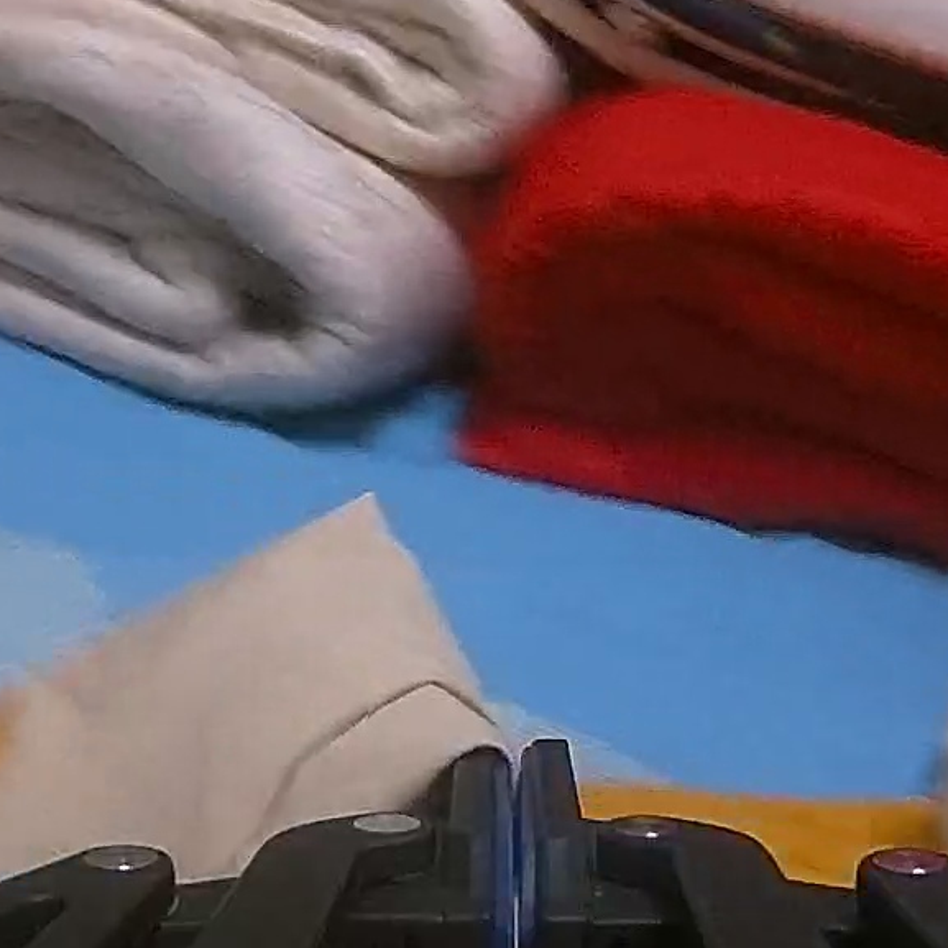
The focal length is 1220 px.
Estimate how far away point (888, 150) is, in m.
0.74
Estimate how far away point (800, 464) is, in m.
0.77
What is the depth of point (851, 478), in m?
0.76
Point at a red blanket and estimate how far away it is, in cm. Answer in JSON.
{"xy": [748, 311], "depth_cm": 71.4}
